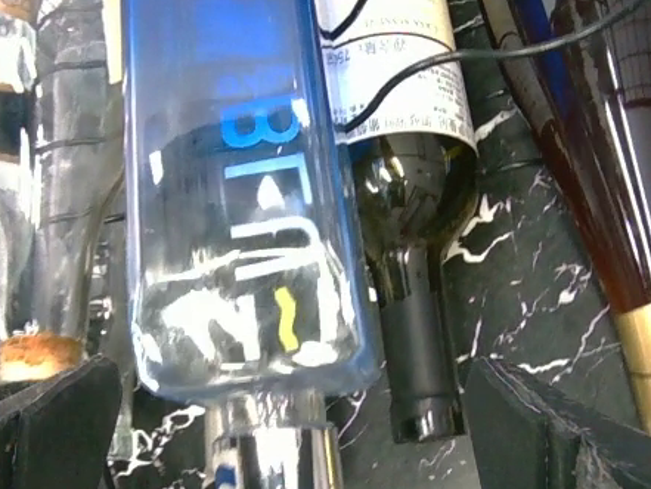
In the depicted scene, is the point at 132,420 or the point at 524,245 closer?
the point at 524,245

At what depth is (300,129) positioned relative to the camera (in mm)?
174

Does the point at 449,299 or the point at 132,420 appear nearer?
the point at 449,299

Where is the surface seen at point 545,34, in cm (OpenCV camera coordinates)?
(8.4, -8.0, 25.0)

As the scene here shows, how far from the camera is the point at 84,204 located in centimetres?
23.3

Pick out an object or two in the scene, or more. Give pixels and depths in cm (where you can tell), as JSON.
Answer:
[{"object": "black wire wine rack", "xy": [406, 74]}, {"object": "brown bottle", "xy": [645, 243], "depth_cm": 22.0}, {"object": "dark wine bottle", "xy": [415, 229], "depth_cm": 26.2}, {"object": "blue glass bottle", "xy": [239, 201]}]

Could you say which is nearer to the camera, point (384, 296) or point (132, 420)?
point (384, 296)

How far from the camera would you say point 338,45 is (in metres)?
0.273

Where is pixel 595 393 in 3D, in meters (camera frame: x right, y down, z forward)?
(0.115, 0.063, 0.266)

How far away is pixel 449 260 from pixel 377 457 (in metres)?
0.103

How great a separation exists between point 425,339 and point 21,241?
0.499ft

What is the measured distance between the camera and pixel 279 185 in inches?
6.70

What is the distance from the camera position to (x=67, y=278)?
0.729ft

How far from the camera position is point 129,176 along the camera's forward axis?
17.7 centimetres

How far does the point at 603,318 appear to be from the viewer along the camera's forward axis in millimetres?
273

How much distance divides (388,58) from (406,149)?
0.038m

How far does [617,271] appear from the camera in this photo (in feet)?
0.742

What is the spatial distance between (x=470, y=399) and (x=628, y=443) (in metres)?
0.060
